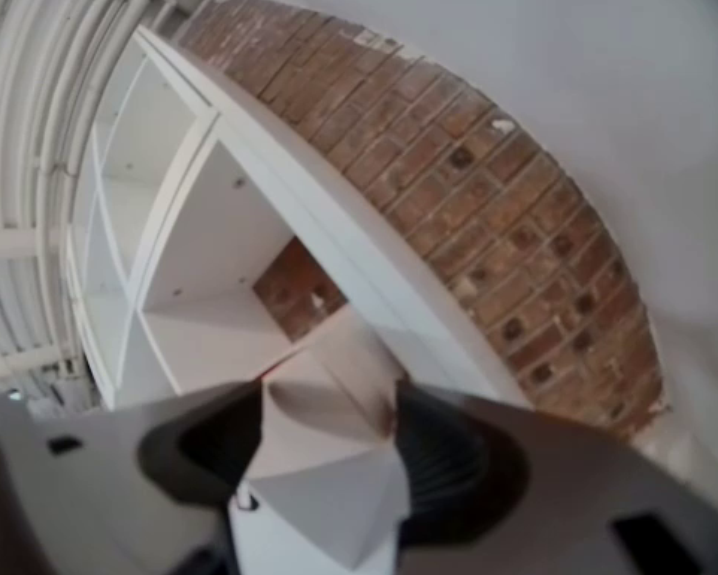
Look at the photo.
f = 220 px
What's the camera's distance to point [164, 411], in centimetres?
Around 4.8 centimetres.
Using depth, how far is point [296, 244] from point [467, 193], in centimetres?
Roughly 35.0 centimetres in a straight line.
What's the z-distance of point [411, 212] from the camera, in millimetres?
I'd estimate 391 millimetres.
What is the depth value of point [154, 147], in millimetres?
Looks like 291 millimetres.
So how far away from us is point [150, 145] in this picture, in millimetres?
281 millimetres or so.
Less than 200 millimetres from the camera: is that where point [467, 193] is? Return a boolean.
False
